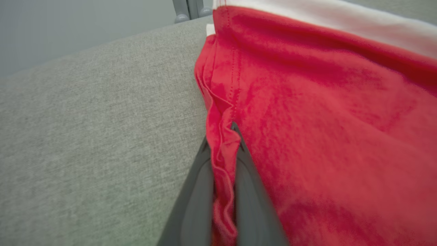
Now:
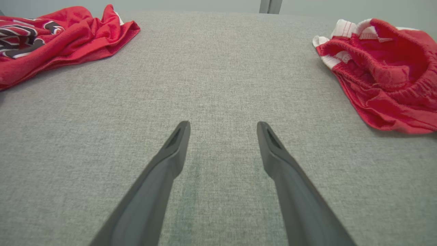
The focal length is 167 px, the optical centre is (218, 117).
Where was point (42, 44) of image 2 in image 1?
out of view
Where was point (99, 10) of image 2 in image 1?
out of view
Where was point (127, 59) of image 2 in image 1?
out of view
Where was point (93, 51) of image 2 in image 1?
out of view
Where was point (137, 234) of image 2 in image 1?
on the gripper
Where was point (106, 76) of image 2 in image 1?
out of view
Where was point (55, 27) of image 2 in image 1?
out of view
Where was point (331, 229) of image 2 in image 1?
on the gripper
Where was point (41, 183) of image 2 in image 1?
out of view
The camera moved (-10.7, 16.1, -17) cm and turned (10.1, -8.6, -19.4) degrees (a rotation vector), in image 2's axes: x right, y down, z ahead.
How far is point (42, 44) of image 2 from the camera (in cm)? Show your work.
Match in image 1: out of view, so can't triangulate
Depth by eye ≈ 17.9 cm
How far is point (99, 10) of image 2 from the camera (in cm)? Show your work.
Match in image 1: out of view, so can't triangulate
Depth by eye ≈ 57.3 cm
